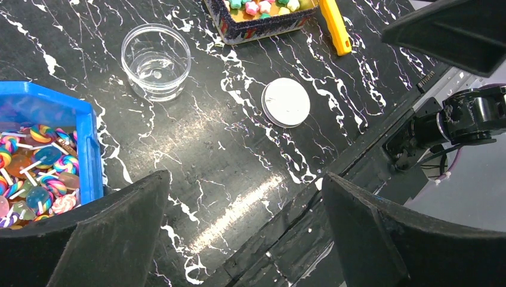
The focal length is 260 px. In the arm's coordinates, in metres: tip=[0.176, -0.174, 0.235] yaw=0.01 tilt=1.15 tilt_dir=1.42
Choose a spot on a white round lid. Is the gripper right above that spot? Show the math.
White round lid: pixel (285, 97)
Going straight down, the gripper lands at: (190, 196)
Gap right in the picture ~ 0.142 m
Gap up in the picture ~ 0.162 m
Picture right, in the arm's axes = (cos(yaw), sin(yaw)) = (cos(0.01), sin(0.01)) = (1.000, 0.010)
Picture up, in the arm's axes = (-sin(yaw), cos(yaw)) = (-0.010, 1.000)
Move = gap right * picture right + gap up * picture up = 0.142 * (1.000, 0.010) + 0.162 * (-0.010, 1.000) = (0.140, 0.163) m
Goal = tip + move = (0.176, -0.174) + (0.140, 0.163) = (0.316, -0.011) m
Length of the move = sqrt(0.140**2 + 0.163**2) = 0.215 m
Lined up (within 0.02 m)? 0.215 >= 0.02, so no
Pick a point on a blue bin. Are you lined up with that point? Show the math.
Blue bin: pixel (34, 104)
Going straight down, the gripper lands at: (190, 196)
Gap right in the picture ~ -0.160 m
Gap up in the picture ~ 0.076 m
Picture right, in the arm's axes = (cos(yaw), sin(yaw)) = (cos(0.01), sin(0.01)) = (1.000, 0.010)
Picture up, in the arm's axes = (-sin(yaw), cos(yaw)) = (-0.010, 1.000)
Move = gap right * picture right + gap up * picture up = -0.160 * (1.000, 0.010) + 0.076 * (-0.010, 1.000) = (-0.161, 0.074) m
Goal = tip + move = (0.176, -0.174) + (-0.161, 0.074) = (0.015, -0.100) m
Length of the move = sqrt((-0.161)**2 + 0.074**2) = 0.177 m
Lined up (within 0.02 m)? 0.177 >= 0.02, so no
